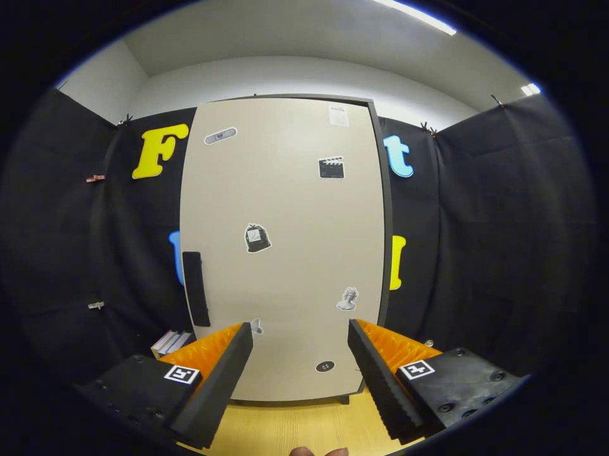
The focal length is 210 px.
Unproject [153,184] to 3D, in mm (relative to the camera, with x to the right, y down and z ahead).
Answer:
(-675, -234, 741)

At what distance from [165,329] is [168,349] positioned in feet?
1.408

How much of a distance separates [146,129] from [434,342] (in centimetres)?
199.3

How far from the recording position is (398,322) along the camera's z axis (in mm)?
874

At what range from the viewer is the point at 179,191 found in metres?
0.764

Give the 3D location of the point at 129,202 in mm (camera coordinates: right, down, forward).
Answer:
(-807, -149, 706)

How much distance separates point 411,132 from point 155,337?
179.7cm

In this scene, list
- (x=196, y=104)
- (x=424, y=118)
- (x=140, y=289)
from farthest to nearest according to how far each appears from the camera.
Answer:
1. (x=424, y=118)
2. (x=196, y=104)
3. (x=140, y=289)

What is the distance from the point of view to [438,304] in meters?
0.825

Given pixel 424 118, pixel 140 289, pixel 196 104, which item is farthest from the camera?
pixel 424 118

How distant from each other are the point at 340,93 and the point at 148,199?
118.6 cm

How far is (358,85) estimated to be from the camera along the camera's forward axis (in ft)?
3.195

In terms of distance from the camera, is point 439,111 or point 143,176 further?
point 439,111

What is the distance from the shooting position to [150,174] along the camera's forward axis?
74.0 centimetres

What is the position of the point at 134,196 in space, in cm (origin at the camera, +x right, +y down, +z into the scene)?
(-78.4, -17.9, 71.4)

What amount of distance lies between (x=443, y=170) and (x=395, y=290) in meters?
0.758

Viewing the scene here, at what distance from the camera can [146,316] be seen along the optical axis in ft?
2.193

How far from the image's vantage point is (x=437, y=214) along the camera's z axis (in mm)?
901

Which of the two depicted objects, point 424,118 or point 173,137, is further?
point 424,118

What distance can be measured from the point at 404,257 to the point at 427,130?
0.857m

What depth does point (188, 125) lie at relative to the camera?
788 millimetres

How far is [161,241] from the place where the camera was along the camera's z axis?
732 millimetres

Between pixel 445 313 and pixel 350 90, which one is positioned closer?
pixel 445 313
